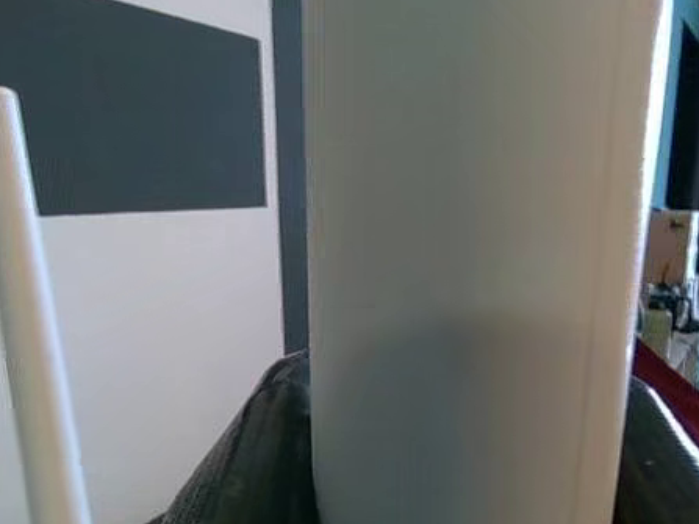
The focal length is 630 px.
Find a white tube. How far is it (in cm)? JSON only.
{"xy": [477, 86], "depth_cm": 5.3}
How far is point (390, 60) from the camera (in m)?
0.055
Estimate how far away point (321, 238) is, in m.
0.061
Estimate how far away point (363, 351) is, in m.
0.058
